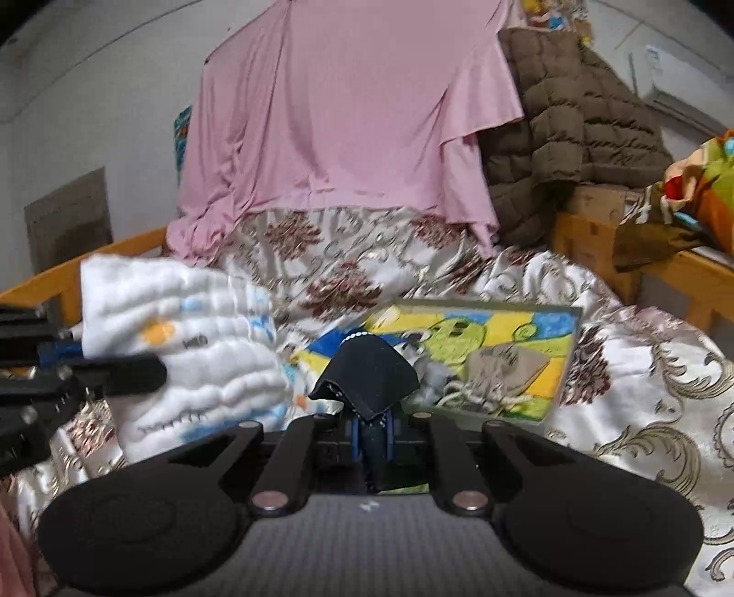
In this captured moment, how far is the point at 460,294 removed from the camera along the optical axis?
74.4 centimetres

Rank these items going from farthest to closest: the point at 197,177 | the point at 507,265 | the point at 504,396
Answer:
the point at 197,177
the point at 507,265
the point at 504,396

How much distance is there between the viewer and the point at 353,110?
1.027 m

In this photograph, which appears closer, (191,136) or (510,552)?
(510,552)

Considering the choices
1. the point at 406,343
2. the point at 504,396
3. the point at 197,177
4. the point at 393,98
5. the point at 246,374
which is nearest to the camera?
the point at 246,374

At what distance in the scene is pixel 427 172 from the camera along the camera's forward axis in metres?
1.052

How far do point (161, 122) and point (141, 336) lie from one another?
1552mm

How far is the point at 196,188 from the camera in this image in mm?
1126

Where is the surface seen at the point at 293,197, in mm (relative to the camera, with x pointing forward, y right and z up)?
(940, -229, 355)

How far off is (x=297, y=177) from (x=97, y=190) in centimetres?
113.1

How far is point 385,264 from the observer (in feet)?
2.425

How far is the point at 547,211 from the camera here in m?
0.727

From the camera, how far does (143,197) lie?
123.4cm

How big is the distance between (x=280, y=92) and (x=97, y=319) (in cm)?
125.6

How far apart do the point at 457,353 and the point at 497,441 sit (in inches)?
15.69

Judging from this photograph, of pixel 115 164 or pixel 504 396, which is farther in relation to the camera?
pixel 115 164

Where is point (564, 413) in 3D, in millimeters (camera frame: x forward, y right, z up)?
(330, 218, -107)

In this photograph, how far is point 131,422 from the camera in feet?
0.403

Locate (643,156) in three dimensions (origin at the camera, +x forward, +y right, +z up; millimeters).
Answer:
(576, 685, 409)

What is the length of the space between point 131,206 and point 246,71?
819mm

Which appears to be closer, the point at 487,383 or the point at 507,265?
the point at 487,383

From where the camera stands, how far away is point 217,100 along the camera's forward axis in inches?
40.71

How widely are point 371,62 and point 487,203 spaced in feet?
2.318
